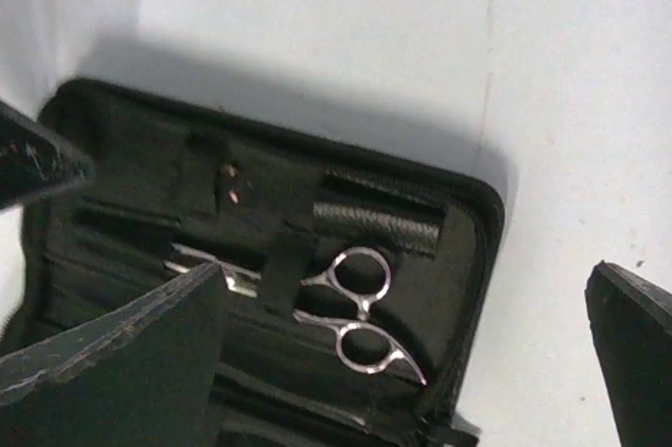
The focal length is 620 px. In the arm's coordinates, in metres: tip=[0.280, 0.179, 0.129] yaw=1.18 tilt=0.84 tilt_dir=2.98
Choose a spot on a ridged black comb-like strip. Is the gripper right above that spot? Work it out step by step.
Ridged black comb-like strip: at (378, 215)
Where the gripper would land: (474, 230)
Error right in the image ≈ -0.040 m
Error up in the image ≈ 0.005 m
Image right, in the arm's axes = (cos(yaw), sin(yaw)) = (cos(1.18), sin(1.18)) = (0.381, 0.925)
Image up, in the arm's axes = (-sin(yaw), cos(yaw)) = (-0.925, 0.381)
Move = error right × image right + error up × image up = -0.040 × (0.381, 0.925) + 0.005 × (-0.925, 0.381) = (-0.020, -0.035) m
Goal = tip + move = (0.280, 0.179) + (-0.020, -0.035) = (0.260, 0.144) m
Length of the move = √((-0.020)² + (-0.035)²) = 0.040 m
Lined up (within 0.02 m)? 0.040 ≥ 0.02, so no
